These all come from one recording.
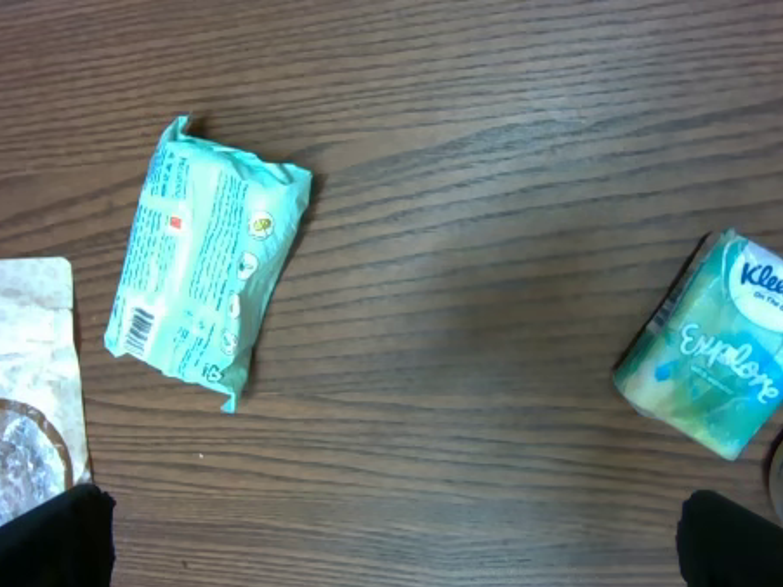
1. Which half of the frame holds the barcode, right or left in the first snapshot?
left
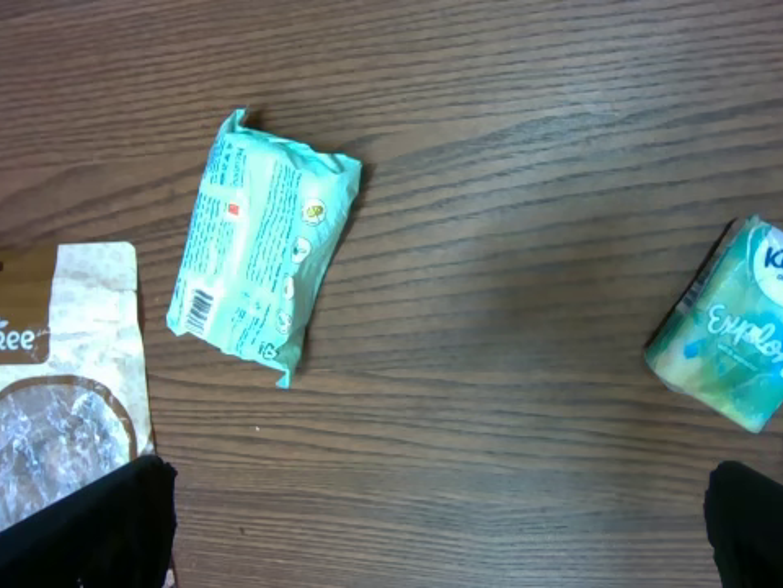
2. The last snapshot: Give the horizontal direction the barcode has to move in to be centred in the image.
right
